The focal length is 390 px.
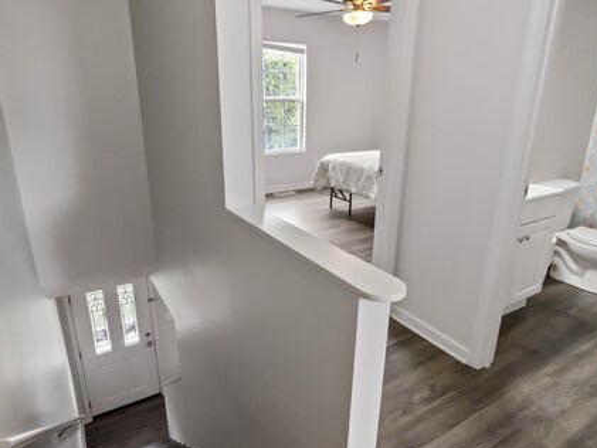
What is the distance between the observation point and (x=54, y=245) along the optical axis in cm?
316

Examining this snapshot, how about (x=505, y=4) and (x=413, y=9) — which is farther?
(x=413, y=9)

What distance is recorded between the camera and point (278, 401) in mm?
1565

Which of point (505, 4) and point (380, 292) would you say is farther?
point (505, 4)

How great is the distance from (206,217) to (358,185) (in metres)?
2.71

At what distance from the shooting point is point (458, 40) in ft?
6.32

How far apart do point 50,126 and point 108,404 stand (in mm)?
3138

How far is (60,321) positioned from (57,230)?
1061 mm

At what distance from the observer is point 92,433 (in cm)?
417

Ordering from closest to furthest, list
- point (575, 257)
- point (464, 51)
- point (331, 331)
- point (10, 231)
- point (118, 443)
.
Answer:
point (331, 331) → point (464, 51) → point (10, 231) → point (575, 257) → point (118, 443)

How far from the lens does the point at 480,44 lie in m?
1.84

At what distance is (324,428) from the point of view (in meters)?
1.24

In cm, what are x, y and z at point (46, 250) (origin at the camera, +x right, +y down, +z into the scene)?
(-203, 21, 313)

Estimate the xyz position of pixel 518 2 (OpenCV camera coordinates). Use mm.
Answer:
(931, -940, 1669)

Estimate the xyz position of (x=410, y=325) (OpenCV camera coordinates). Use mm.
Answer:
(687, 623, 2416)

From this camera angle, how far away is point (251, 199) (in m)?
1.75

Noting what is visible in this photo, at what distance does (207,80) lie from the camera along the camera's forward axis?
5.44ft

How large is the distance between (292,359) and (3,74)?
2.81 m

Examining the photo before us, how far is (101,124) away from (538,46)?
9.62 feet

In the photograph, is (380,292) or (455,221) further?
(455,221)

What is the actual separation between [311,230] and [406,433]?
2.69 metres

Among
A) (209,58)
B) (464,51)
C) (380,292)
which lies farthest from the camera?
(464,51)

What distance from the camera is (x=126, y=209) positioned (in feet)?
11.2
